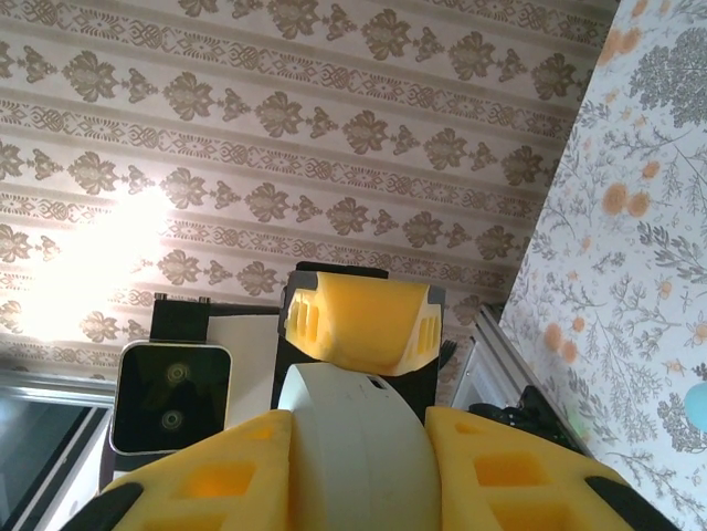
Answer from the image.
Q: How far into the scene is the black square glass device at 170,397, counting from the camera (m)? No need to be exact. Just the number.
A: 0.16
